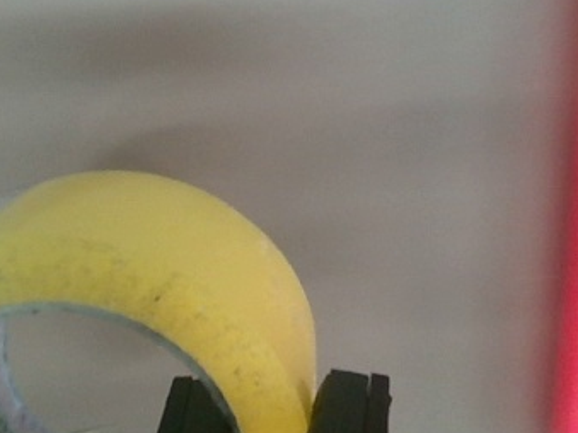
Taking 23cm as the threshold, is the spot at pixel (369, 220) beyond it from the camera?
Yes
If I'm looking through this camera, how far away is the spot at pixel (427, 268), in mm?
Approximately 331mm.
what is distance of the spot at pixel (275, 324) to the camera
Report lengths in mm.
162mm or so.
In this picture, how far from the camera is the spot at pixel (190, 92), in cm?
I'd say 28.6cm.
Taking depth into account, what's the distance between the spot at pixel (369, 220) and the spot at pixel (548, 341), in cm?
12.7cm or so.
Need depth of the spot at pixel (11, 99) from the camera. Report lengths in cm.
28.0cm.
